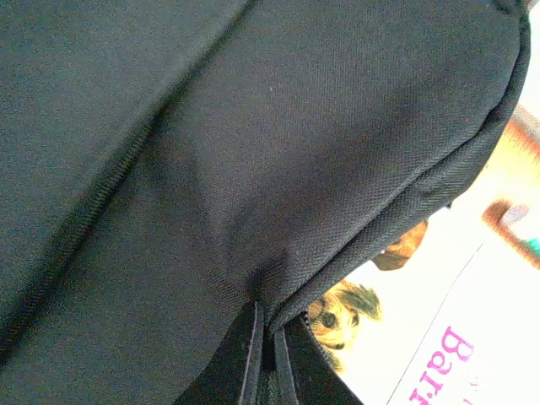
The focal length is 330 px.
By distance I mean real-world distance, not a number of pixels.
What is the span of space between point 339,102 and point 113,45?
10.5 cm

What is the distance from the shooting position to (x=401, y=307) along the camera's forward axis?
15.6cm

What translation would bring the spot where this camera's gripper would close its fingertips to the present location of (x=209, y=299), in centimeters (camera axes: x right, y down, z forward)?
(-2.0, -0.2, 1.6)

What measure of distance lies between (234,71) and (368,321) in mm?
127

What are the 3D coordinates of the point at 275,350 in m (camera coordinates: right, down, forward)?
(0.002, 0.035, 0.079)

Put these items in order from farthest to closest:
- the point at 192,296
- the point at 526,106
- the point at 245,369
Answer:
the point at 526,106 → the point at 192,296 → the point at 245,369

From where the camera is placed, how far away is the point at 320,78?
0.400 ft

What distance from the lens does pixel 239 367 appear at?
0.204 feet

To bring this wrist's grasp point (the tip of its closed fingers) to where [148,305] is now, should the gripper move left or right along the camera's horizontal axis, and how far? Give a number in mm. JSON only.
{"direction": "left", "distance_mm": 45}

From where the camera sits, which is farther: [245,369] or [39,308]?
[39,308]

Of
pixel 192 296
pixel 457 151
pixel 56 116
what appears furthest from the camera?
pixel 56 116

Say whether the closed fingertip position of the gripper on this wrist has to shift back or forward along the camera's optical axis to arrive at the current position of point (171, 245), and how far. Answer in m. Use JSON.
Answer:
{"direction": "forward", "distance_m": 0.032}

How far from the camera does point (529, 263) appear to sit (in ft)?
0.674

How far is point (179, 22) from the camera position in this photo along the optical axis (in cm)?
15.1

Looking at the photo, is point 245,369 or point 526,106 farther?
point 526,106

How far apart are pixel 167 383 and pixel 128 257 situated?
0.164 ft

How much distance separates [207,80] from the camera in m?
0.145

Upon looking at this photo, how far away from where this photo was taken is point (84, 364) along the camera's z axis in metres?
0.125

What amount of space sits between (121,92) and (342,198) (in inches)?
4.49

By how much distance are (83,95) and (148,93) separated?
0.027 m

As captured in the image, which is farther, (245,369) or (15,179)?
(15,179)

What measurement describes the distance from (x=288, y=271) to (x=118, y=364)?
85 mm

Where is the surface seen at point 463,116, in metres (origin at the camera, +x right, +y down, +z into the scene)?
(0.052, -0.023, 0.087)

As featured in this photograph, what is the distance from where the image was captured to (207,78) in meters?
0.145

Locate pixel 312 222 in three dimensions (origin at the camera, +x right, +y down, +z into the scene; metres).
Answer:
(0.012, 0.005, 0.086)

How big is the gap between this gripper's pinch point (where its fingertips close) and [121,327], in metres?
0.064

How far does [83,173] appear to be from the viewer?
5.45 inches
